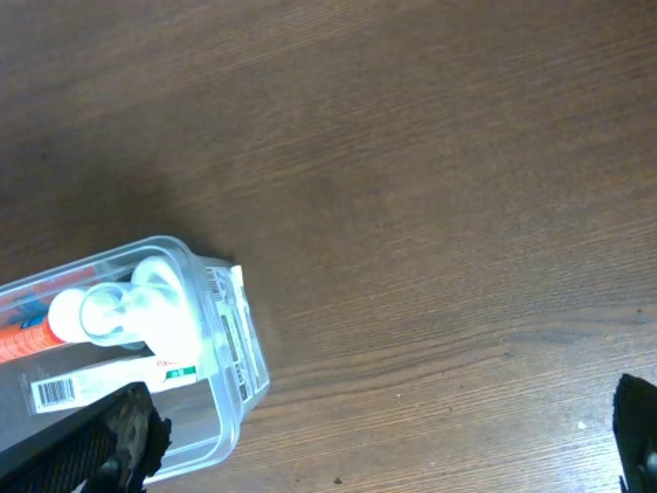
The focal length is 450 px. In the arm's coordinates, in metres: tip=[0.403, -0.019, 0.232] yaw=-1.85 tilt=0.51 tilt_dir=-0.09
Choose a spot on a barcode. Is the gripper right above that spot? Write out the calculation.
Barcode: at (56, 390)
Where the gripper would land: (403, 314)
Gap right in the picture ≈ -0.237 m
Gap up in the picture ≈ -0.051 m
Picture right, in the arm's axes = (cos(yaw), sin(yaw)) = (cos(-1.85), sin(-1.85)) = (-0.276, -0.961)
Picture up, in the arm's axes = (-sin(yaw), cos(yaw)) = (0.961, -0.276)
Move = gap right × picture right + gap up × picture up = -0.237 × (-0.276, -0.961) + (-0.051) × (0.961, -0.276) = (0.016, 0.242) m
Goal = tip + move = (0.403, -0.019) + (0.016, 0.242) = (0.419, 0.223) m
Length of the move = √(0.016² + 0.242²) = 0.243 m
Lined up (within 0.02 m)? 0.243 ≥ 0.02, so no
